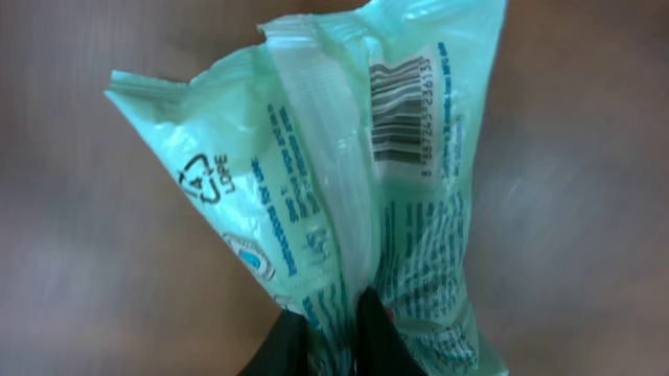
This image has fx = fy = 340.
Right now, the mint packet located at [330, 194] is 4 cm from the gripper tips.
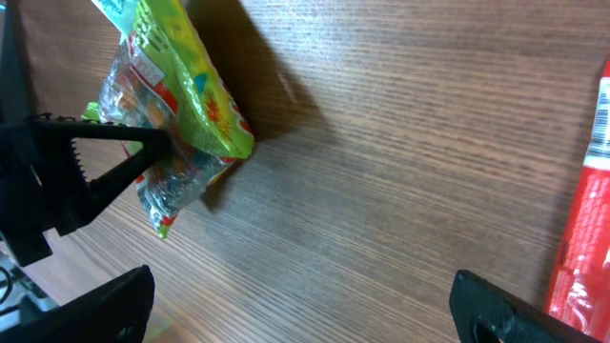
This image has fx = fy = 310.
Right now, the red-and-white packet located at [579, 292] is 12 cm from the gripper tips.
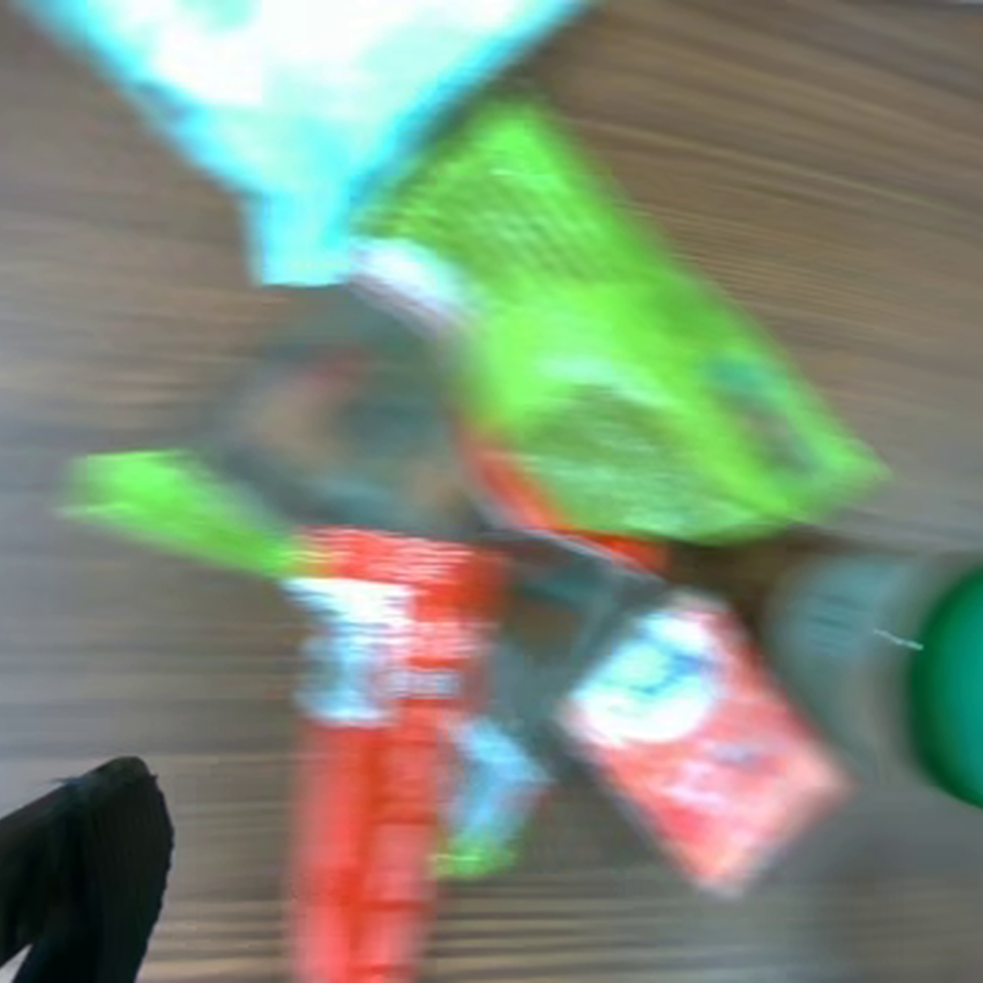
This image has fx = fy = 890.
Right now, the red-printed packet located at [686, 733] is 15 cm from the gripper tips.
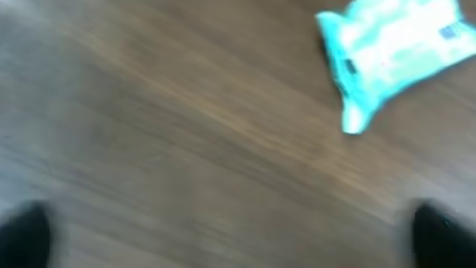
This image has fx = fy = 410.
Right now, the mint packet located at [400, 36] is 21 cm from the gripper tips.
